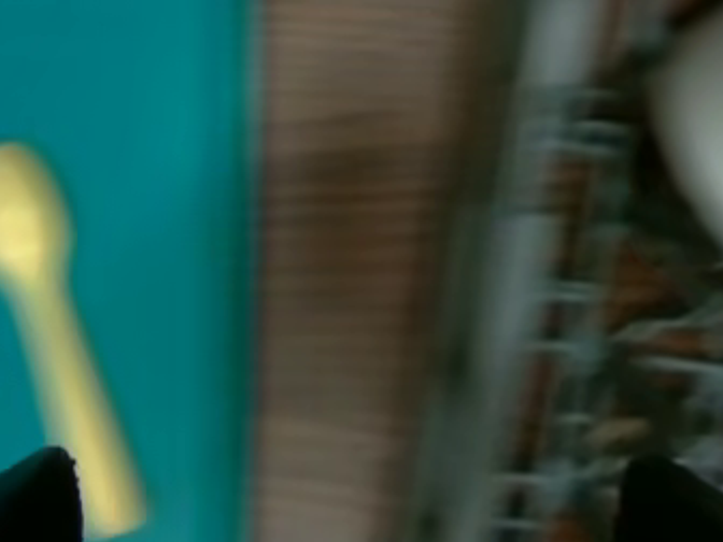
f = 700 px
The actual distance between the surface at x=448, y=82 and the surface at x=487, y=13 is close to 3 centimetres.
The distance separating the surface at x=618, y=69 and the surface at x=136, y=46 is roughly 17 centimetres.
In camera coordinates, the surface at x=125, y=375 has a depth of 27 centimetres.
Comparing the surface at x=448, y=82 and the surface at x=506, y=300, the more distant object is the surface at x=448, y=82.
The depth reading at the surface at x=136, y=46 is 25 centimetres.
